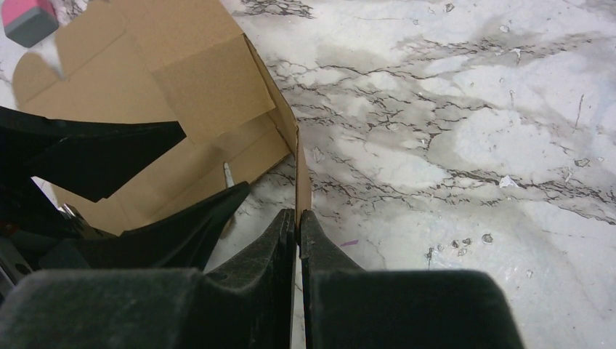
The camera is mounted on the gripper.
If you stood beside the camera facing the same way as the lens, which side is the box at x=161, y=61 on, left or right?
left
Measuring the gap starting at the gripper and ending at the small eraser at x=24, y=25, which direction would the ruler point, from the camera's view, left or right?
left
If a hook dragged the small eraser at x=24, y=25 horizontally until it lined up with the picture's centre, would it move left or right?
right
